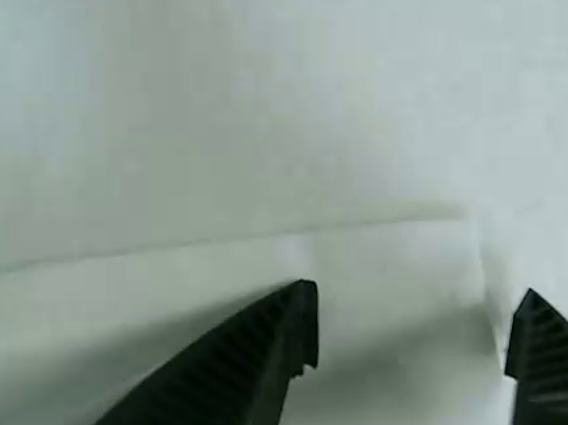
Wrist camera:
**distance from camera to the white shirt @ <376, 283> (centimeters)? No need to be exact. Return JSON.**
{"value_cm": 14}

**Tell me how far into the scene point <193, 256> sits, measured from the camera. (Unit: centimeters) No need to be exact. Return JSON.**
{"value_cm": 14}

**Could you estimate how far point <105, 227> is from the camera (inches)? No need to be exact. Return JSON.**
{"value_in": 5}

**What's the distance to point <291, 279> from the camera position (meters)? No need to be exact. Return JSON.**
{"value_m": 0.14}

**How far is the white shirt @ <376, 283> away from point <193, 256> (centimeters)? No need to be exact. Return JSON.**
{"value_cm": 4}

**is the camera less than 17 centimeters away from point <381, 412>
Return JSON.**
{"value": true}

